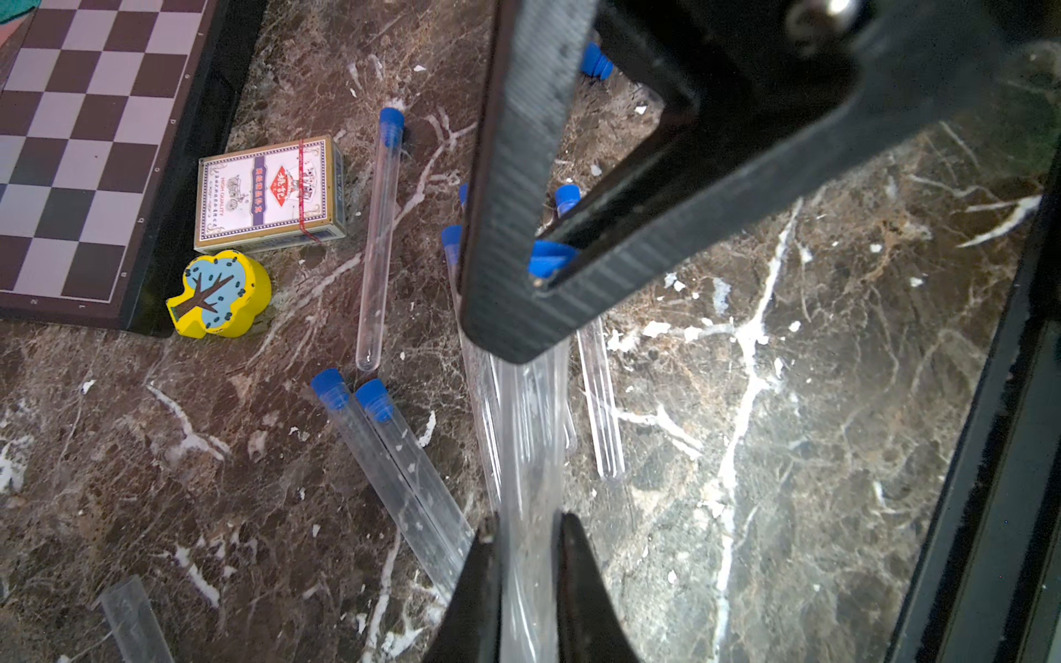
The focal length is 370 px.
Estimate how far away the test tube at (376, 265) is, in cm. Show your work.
Actual size: about 16.0 cm
Edge pixels: (366, 370), (392, 108)
Size in pixels = sqrt((392 - 366)^2 + (370 - 108)^2) = 263 px
Distance from the camera = focal length * actual size / size in pixels = 370 * 16.0 / 263 = 22.5 cm
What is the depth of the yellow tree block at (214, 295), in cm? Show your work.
Actual size: about 4.9 cm
Edge pixels: (183, 276), (253, 319)
Size in pixels = sqrt((253 - 183)^2 + (319 - 276)^2) = 82 px
Distance from the camera = focal length * actual size / size in pixels = 370 * 4.9 / 82 = 22.1 cm
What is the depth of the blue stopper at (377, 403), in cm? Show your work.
Actual size: about 2.3 cm
Edge pixels: (365, 384), (389, 420)
Size in pixels = sqrt((389 - 365)^2 + (420 - 384)^2) = 43 px
Distance from the camera = focal length * actual size / size in pixels = 370 * 2.3 / 43 = 19.8 cm
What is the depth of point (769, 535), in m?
0.192
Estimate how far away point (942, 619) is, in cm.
17.9
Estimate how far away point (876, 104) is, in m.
0.047
